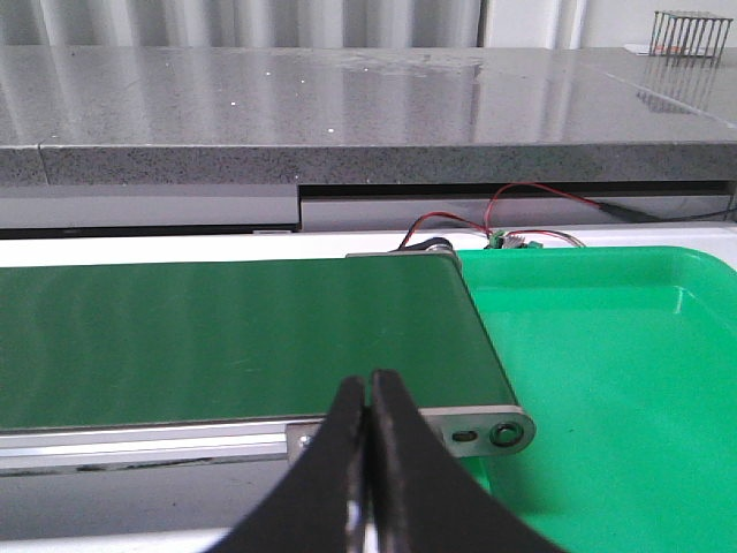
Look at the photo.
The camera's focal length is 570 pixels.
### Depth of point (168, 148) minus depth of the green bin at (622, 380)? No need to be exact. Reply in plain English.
Point (168, 148) is farther from the camera than the green bin at (622, 380) by 5 in.

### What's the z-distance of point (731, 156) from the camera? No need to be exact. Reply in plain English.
From where the picture was taken, point (731, 156) is about 22 in away.

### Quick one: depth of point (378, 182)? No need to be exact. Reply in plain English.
From the lens, point (378, 182) is about 21 in away.

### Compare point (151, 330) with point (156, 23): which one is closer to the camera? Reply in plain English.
Of point (156, 23) and point (151, 330), the one nearer the lens is point (151, 330).

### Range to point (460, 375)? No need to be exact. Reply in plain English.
The distance between the lens and point (460, 375) is 11 in.

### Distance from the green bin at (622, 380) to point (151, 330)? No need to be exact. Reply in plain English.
The distance of point (151, 330) from the green bin at (622, 380) is about 12 in.

